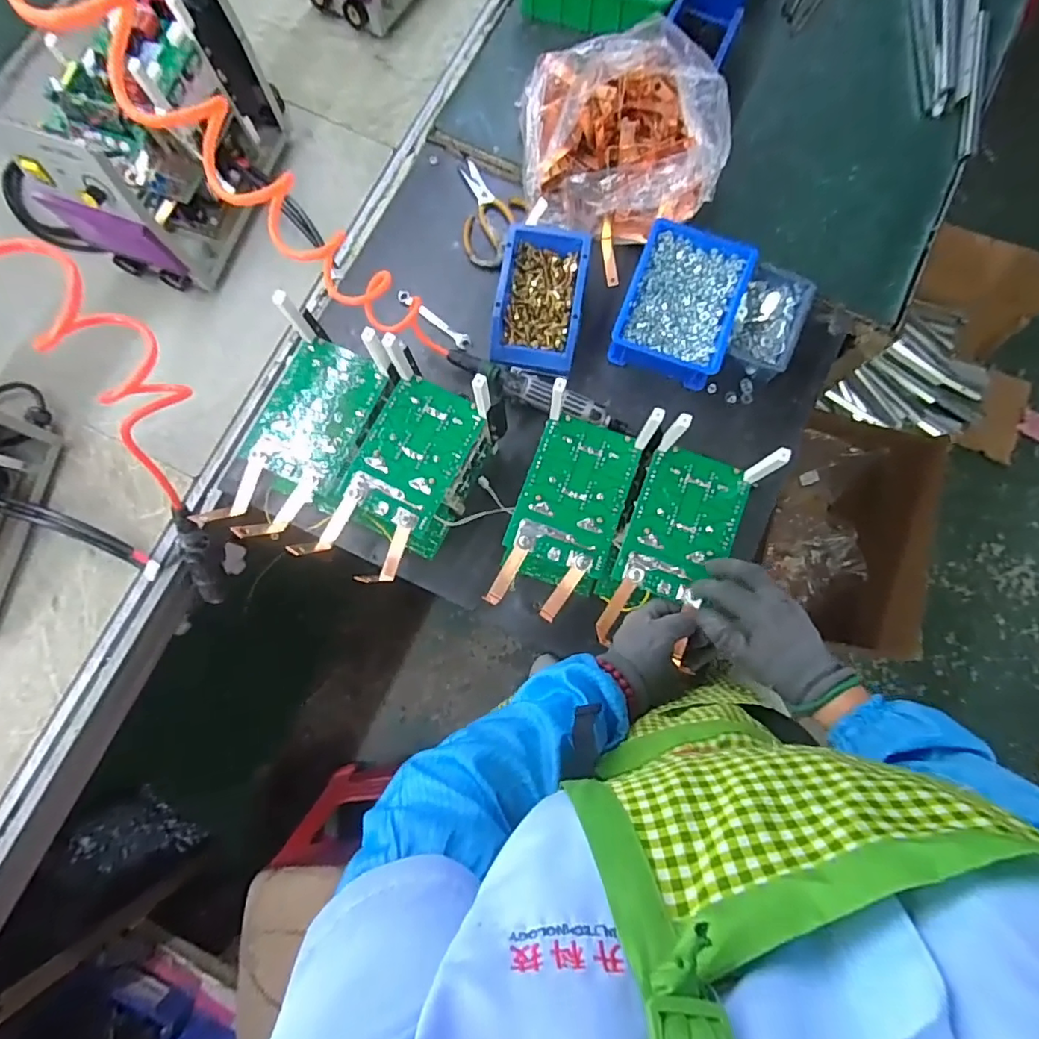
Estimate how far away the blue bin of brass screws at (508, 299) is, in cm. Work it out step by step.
Edges: (551, 227), (528, 369)
Real size ≈ 19.8 cm
Size in the image = √((551 − 528)² + (369 − 227)²) = 144 px
Focal length ≈ 530 px
Distance from the camera = focal length × real size / size in the image = 530 × 19.8 / 144 = 72.9 cm
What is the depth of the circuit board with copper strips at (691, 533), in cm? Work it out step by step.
Edges: (789, 448), (602, 642)
Real size ≈ 27.5 cm
Size in the image = √((789 − 602)² + (642 − 448)²) = 269 px
Distance from the camera = focal length × real size / size in the image = 530 × 27.5 / 269 = 54.2 cm
